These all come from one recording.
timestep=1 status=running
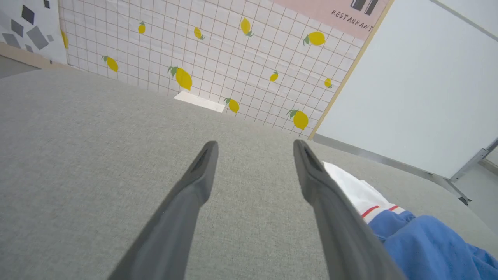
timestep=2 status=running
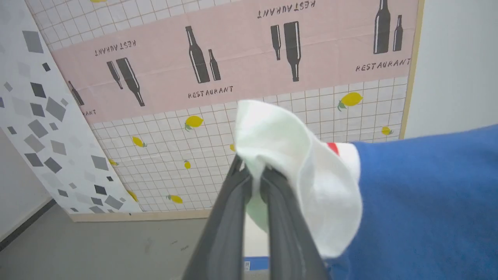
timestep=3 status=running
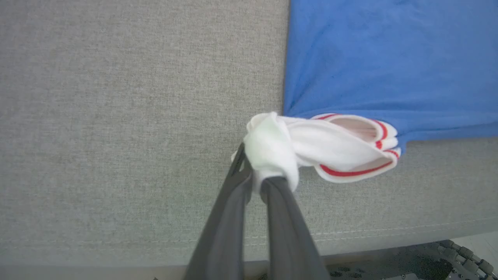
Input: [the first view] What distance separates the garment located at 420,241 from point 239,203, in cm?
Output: 19.0
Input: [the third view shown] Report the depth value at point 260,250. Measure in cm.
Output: 14.5
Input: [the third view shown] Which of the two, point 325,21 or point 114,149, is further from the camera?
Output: point 325,21
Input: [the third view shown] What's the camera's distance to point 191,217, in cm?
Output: 13.7
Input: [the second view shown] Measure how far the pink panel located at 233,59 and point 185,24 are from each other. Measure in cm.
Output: 18.2
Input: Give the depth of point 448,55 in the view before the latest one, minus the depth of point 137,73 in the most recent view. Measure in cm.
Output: 50.7
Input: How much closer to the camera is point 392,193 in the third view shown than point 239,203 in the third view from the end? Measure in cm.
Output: 6.7
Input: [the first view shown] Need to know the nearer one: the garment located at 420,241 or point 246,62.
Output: garment located at 420,241
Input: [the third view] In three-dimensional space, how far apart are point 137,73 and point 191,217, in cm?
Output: 11.5
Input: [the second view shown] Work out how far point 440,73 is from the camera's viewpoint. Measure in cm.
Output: 66.9
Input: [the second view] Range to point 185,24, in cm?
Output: 59.6
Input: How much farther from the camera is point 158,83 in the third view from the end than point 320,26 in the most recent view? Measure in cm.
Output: 72.5
